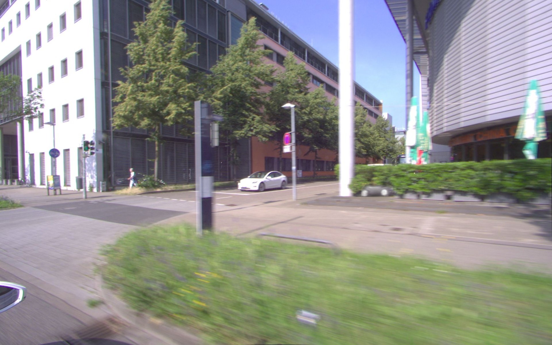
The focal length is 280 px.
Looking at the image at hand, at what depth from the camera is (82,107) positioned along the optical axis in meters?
21.9

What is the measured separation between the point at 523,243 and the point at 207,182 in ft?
20.2

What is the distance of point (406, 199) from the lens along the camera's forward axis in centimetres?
1055

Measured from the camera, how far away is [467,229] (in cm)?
646

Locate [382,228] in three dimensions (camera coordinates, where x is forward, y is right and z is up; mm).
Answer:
(6768, 2551, -1175)

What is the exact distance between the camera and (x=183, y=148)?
2622 centimetres

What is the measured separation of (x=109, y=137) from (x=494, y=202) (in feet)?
78.1

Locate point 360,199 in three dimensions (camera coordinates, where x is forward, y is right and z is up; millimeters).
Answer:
(11500, 3417, -872)

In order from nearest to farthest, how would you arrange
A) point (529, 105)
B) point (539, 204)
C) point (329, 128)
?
point (539, 204), point (529, 105), point (329, 128)

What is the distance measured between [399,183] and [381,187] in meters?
0.79

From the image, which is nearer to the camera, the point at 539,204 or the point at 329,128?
the point at 539,204

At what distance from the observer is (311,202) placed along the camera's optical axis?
11835 mm

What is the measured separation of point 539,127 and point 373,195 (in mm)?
6421

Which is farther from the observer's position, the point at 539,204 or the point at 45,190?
the point at 45,190

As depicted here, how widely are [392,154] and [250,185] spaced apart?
56339 mm

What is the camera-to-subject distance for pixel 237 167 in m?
27.2

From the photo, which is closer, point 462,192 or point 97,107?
point 462,192

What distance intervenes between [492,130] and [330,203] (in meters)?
12.2

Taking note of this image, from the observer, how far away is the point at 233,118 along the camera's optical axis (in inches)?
983

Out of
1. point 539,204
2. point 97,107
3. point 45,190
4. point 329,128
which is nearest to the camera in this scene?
point 539,204

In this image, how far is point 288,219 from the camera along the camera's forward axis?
8586mm

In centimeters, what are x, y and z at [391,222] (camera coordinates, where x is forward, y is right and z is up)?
(754, 306, -115)

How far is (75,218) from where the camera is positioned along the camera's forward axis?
31.6 feet
